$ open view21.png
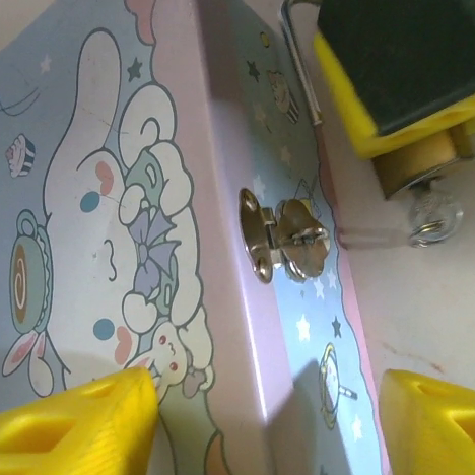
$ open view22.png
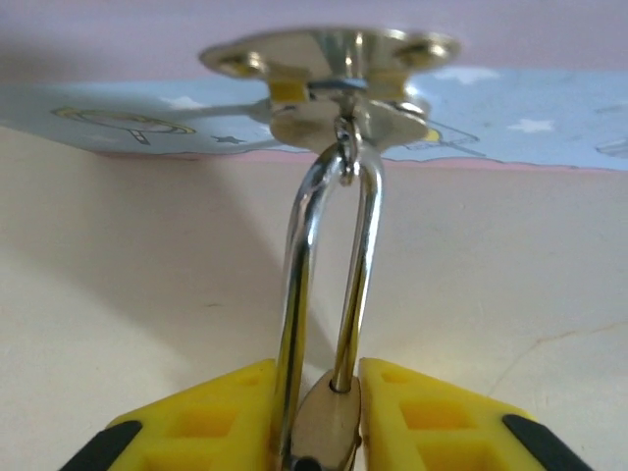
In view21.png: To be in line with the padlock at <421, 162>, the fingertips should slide 4.0 cm right.
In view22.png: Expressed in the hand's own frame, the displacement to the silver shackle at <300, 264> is 0.4 cm left, 3.8 cm up and 1.0 cm back.
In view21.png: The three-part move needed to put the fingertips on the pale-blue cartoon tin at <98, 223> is 4.3 cm left, 3.2 cm up and 2.5 cm forward.
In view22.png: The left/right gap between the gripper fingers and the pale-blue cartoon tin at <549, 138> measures 4.0 cm right.
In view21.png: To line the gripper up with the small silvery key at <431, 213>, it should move 5.4 cm right and 2.4 cm up.
